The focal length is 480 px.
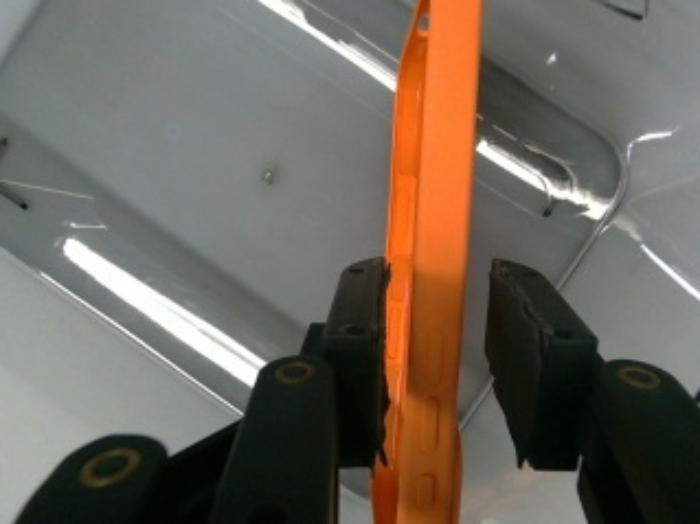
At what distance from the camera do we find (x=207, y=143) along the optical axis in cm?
18.4

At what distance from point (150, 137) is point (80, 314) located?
7.4 centimetres

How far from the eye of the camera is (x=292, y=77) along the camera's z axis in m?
0.18

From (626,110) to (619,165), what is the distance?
20 mm

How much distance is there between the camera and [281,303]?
0.18m

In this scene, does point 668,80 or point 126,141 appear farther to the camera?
point 126,141

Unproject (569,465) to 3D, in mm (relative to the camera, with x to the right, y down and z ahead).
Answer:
(35, 32, 73)

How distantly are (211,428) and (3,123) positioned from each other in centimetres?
14.3

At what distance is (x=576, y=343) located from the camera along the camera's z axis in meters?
0.07

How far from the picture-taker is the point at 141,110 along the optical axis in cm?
18.8

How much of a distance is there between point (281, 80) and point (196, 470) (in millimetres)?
150

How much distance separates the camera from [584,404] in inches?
2.74

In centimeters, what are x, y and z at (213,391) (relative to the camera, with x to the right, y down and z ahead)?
(-5.1, 4.9, 18.7)

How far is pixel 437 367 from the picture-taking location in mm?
80

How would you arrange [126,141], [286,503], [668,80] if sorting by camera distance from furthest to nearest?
[126,141], [668,80], [286,503]

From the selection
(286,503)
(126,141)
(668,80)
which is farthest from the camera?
(126,141)

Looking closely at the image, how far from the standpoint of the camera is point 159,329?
0.621 feet

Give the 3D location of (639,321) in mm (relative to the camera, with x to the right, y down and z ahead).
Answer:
(106, 22, 166)

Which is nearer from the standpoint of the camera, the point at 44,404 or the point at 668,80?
the point at 668,80

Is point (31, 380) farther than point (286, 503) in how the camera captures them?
Yes

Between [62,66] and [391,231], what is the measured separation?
0.465ft

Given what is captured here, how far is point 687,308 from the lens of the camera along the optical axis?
0.537ft
